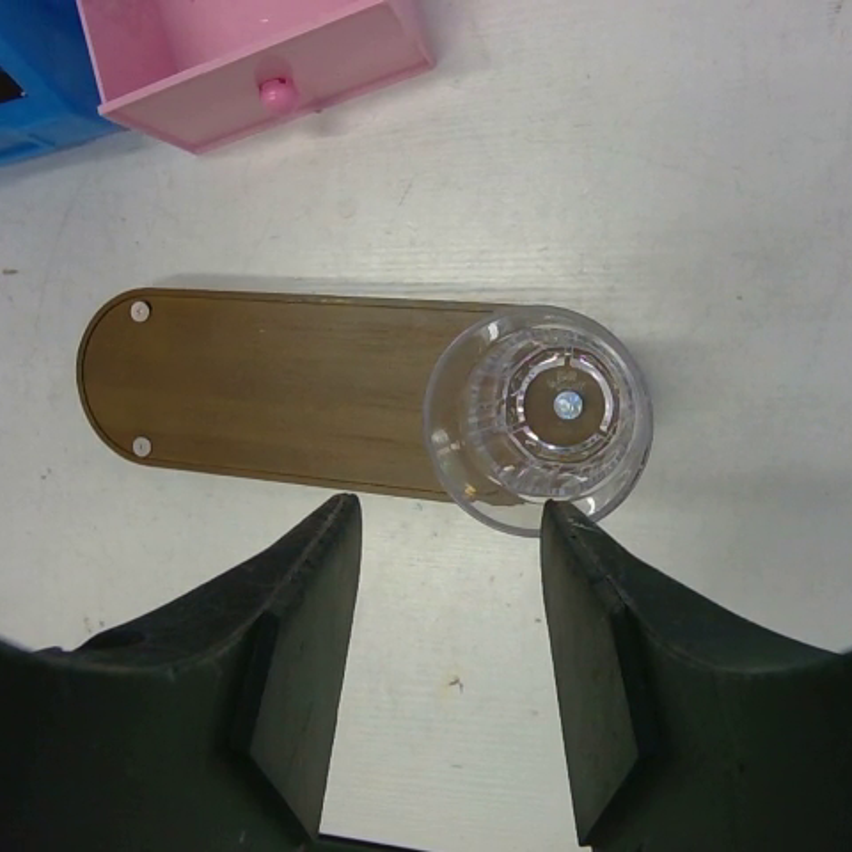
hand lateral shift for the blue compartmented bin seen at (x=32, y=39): Left: 20cm.
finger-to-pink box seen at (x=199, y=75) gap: 27cm.
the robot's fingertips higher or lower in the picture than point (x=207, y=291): Lower.
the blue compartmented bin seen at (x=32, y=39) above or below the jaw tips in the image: Above.
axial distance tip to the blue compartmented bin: 27cm.
